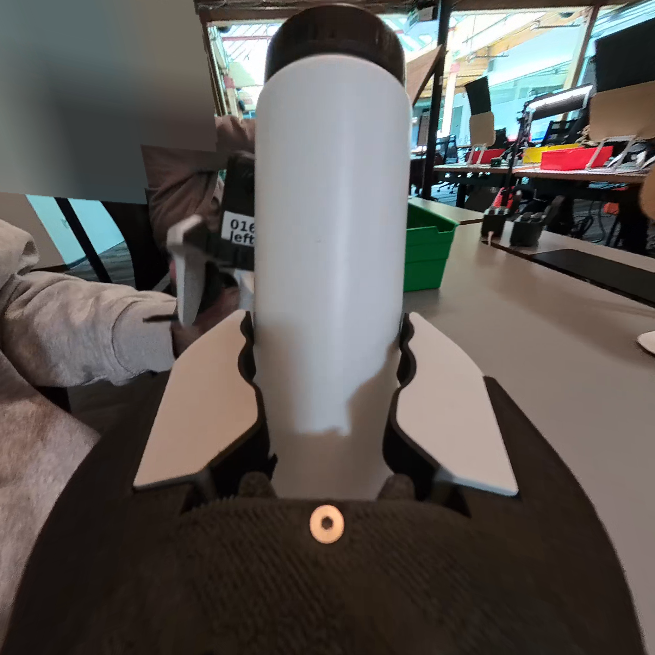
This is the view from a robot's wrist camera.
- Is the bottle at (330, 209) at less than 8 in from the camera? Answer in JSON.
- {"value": true}
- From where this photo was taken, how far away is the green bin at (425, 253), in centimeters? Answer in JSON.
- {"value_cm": 41.6}
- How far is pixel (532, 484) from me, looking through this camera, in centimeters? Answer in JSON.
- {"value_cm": 6.1}
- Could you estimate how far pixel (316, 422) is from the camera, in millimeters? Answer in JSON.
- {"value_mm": 113}
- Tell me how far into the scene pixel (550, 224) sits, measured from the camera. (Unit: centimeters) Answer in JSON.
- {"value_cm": 215.4}
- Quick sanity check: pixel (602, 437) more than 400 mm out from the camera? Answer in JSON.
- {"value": false}
